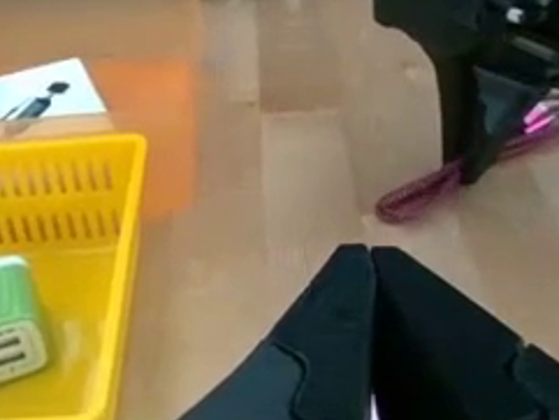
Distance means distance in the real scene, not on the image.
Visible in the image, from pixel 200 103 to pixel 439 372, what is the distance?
401mm

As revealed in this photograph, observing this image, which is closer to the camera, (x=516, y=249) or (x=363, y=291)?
(x=363, y=291)

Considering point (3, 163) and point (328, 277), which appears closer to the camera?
point (328, 277)

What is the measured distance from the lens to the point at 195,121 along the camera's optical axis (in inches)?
17.35

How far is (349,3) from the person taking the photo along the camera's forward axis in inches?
21.75

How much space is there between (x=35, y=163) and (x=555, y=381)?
300 millimetres

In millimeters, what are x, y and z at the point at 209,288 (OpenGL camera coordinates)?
(-30, -34, -334)

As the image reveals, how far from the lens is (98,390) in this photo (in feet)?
0.747

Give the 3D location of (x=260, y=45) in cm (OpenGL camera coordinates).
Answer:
(-1.2, 11.3, -50.8)

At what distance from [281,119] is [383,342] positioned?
1.180 ft

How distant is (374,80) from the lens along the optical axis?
0.464m

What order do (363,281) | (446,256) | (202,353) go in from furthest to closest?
(446,256)
(202,353)
(363,281)

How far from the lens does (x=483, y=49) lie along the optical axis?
324 millimetres

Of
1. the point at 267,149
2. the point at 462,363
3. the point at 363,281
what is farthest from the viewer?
the point at 267,149

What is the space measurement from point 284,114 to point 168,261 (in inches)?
5.23

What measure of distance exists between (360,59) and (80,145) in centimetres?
22.1

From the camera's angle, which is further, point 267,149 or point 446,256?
point 267,149

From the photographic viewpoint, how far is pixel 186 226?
368 millimetres

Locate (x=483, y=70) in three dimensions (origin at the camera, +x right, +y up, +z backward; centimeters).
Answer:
(9.1, 6.2, -33.1)

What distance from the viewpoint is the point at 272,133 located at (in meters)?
0.427

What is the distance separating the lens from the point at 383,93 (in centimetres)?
45.1

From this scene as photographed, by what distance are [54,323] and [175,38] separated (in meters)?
0.232

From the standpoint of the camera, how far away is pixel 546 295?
0.319m
